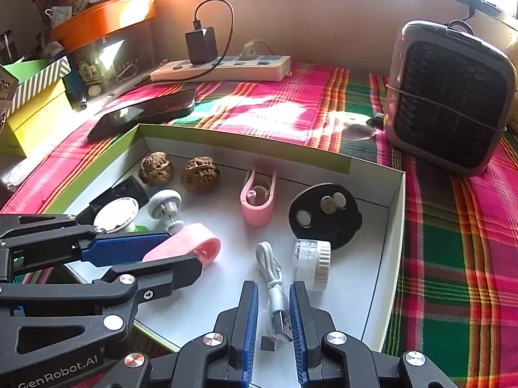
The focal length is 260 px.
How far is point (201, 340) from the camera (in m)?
0.078
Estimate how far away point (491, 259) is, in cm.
14.4
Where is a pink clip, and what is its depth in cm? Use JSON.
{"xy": [257, 195], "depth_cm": 17.5}
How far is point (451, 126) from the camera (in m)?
0.169
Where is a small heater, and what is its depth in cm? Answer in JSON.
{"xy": [450, 90], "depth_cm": 15.0}
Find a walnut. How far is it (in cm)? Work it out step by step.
Pixel: (199, 177)
Endpoints: (200, 156), (200, 193)
Span in pixels = 193 − 156 = 37 px
Actual span ≈ 2.8 cm
Depth = focal length × actual span ÷ span in pixels = 260 × 2.8 ÷ 37 = 19.7 cm
